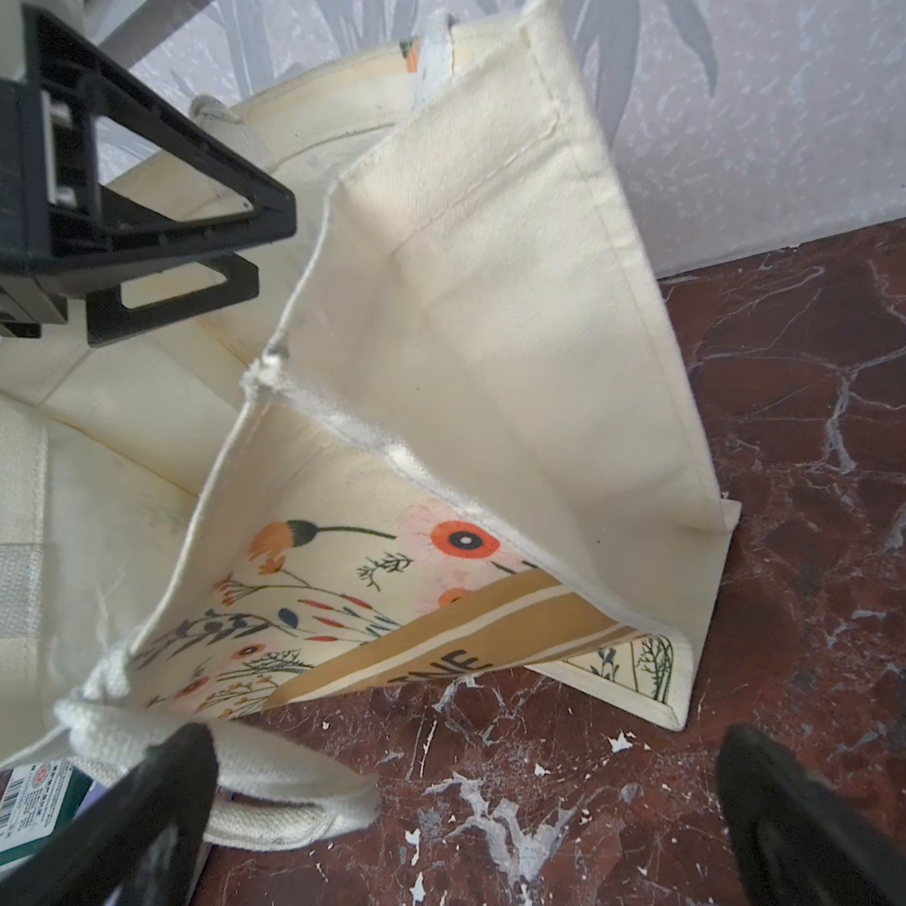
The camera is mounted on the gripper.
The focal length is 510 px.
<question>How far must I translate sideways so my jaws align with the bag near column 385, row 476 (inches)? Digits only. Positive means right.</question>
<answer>-0.9</answer>
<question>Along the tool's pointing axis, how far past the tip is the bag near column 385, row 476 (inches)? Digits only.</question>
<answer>2.7</answer>
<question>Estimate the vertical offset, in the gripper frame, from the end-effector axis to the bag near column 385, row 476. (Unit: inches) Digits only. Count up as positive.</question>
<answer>0.6</answer>
